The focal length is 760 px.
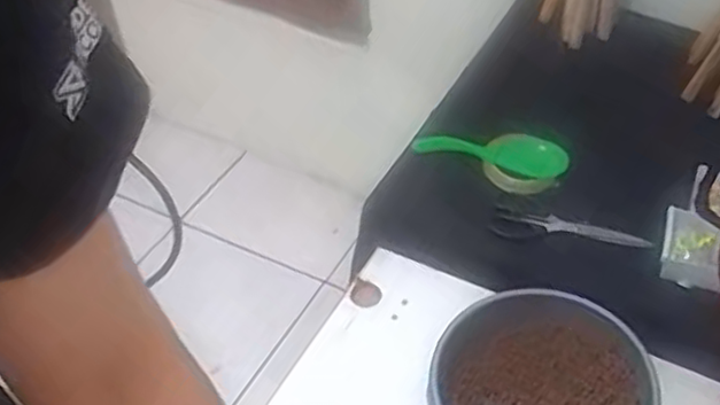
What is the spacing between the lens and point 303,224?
5.816 ft

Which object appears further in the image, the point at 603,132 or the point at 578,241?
the point at 603,132

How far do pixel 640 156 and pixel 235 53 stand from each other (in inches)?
38.59

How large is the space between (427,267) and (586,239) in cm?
19.6

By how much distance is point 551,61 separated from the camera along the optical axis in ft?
4.162

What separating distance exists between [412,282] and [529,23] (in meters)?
0.611

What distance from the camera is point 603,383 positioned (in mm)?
673

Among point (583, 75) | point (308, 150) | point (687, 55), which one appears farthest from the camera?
point (308, 150)

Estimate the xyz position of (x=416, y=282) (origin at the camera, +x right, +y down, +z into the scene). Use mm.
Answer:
(66, 92, 860)

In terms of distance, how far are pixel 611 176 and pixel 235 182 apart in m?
0.937

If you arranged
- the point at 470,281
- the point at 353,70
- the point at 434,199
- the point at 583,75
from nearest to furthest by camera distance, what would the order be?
the point at 470,281, the point at 434,199, the point at 583,75, the point at 353,70

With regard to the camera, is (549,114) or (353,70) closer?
(549,114)

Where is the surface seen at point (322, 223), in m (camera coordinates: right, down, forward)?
(-0.082, 0.048, 1.760)

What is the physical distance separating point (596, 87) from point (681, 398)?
2.019 ft

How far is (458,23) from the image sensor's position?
1.365 meters

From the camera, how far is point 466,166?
3.127 ft

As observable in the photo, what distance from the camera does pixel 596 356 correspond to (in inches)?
27.15

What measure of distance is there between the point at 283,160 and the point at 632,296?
45.00 inches

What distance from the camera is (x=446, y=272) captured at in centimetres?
85.9

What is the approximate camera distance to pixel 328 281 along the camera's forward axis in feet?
5.649

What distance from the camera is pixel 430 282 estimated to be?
33.77 inches

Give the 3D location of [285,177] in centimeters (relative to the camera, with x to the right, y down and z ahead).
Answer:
(-16.9, -5.9, 181.7)

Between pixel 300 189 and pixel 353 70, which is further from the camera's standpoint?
pixel 300 189
